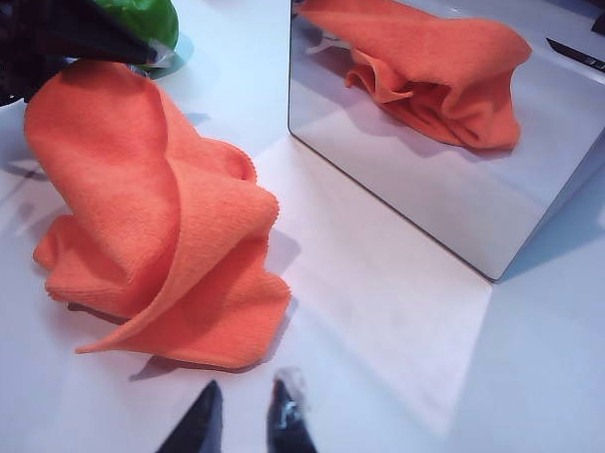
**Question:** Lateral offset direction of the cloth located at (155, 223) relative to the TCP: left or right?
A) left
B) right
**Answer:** A

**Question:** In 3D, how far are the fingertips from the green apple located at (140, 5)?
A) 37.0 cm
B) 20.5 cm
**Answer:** A

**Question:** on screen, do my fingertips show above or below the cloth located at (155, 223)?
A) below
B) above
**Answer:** A

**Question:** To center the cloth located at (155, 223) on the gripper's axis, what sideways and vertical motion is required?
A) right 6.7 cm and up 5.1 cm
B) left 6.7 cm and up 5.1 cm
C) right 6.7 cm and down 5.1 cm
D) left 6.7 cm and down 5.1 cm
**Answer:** D

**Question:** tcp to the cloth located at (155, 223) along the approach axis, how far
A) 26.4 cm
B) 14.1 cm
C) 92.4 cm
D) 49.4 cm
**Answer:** B

